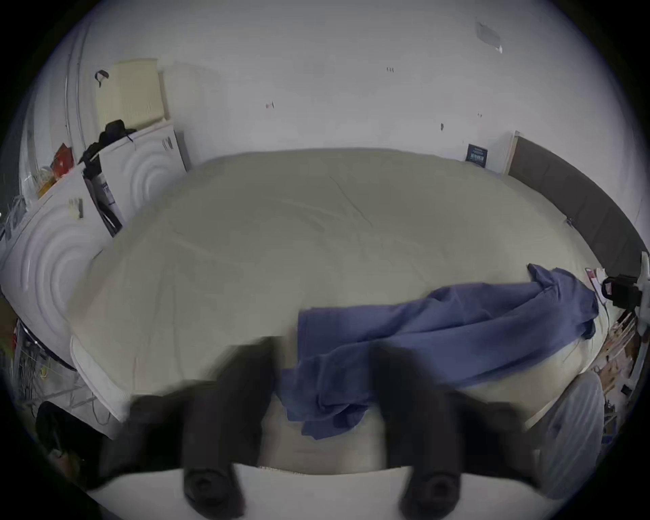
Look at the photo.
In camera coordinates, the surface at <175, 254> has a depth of 31.5 centimetres.
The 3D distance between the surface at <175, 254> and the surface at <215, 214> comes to 14.7 centimetres.
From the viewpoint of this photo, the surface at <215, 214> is 41.6 centimetres away.
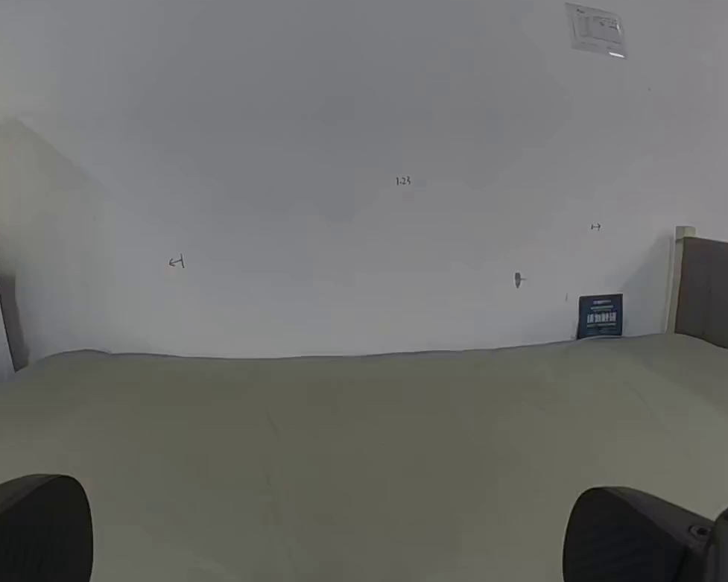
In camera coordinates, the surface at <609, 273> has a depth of 121.1 centimetres.
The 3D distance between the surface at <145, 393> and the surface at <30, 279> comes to 68.4 centimetres.
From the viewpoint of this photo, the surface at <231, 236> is 111.1 centimetres away.
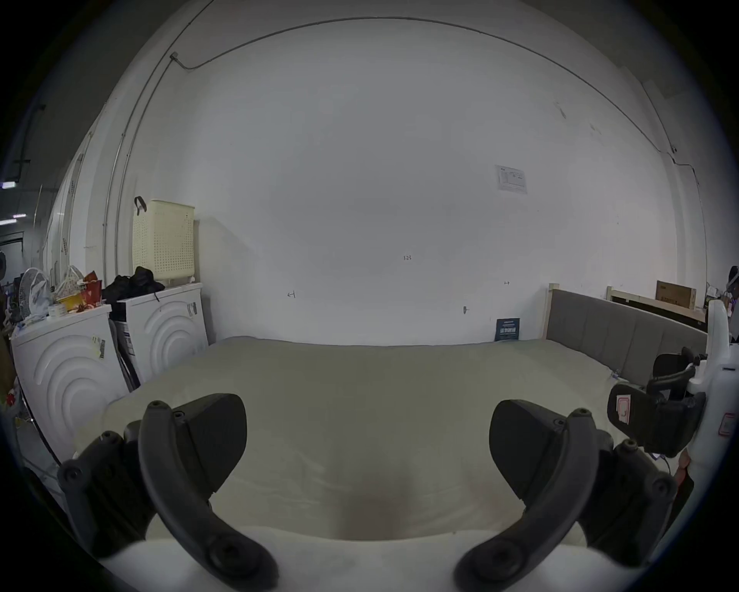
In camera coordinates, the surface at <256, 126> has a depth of 100.7 centimetres.
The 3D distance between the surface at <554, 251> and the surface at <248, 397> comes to 179.0 centimetres.
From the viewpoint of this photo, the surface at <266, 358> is 93.2 centimetres away.
